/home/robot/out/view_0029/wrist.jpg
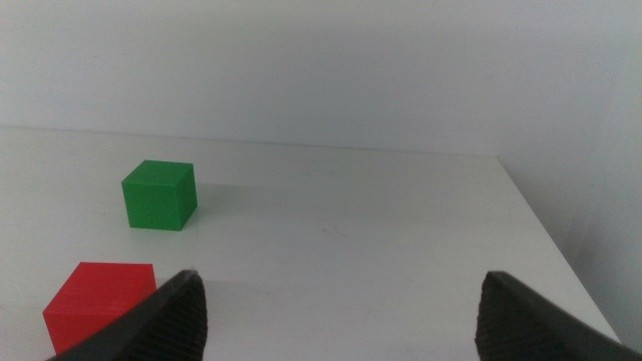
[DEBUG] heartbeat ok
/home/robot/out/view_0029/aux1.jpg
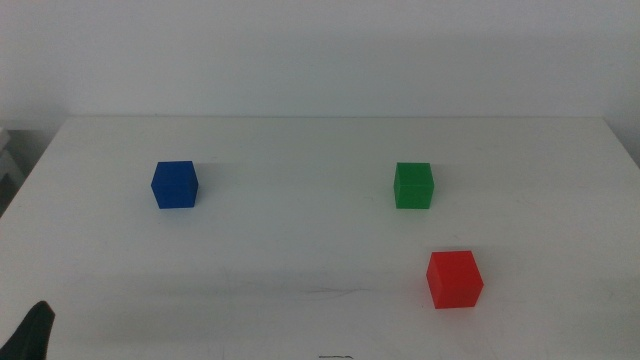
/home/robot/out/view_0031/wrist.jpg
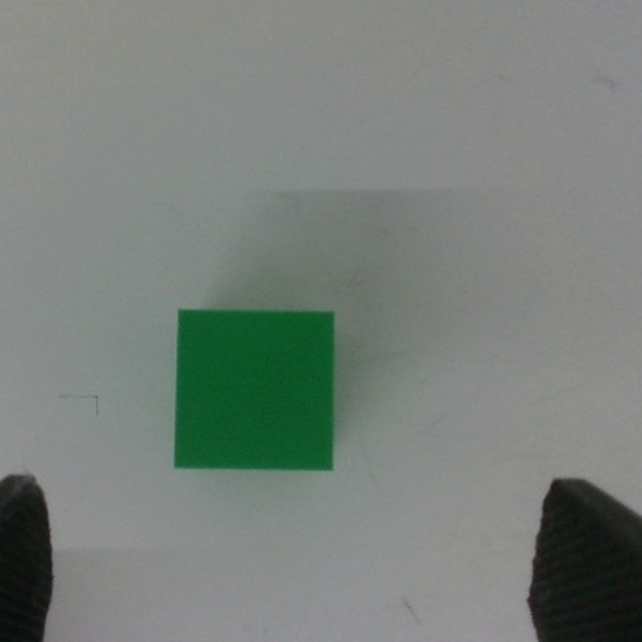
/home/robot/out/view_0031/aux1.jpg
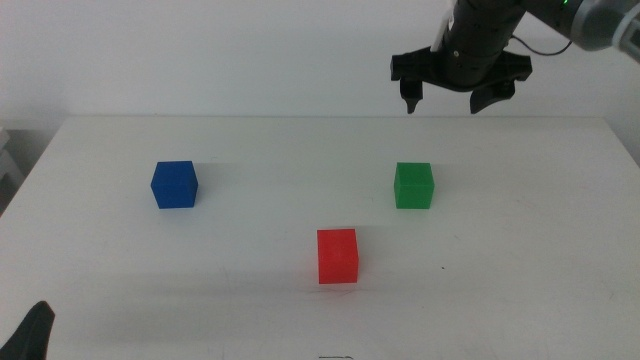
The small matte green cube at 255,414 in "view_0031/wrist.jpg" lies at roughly 9.7 in from the camera.
